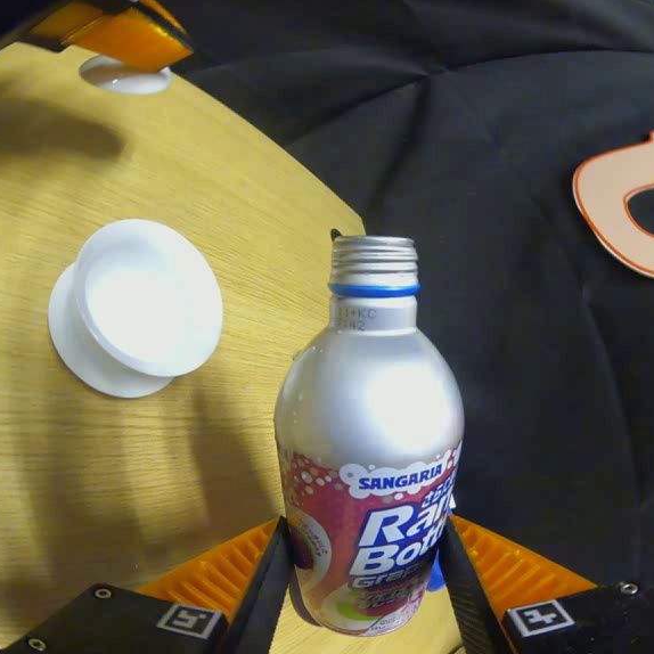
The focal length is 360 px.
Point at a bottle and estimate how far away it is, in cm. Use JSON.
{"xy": [367, 432], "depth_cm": 8.7}
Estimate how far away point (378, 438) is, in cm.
8.7
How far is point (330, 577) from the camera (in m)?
0.107
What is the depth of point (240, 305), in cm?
30.4
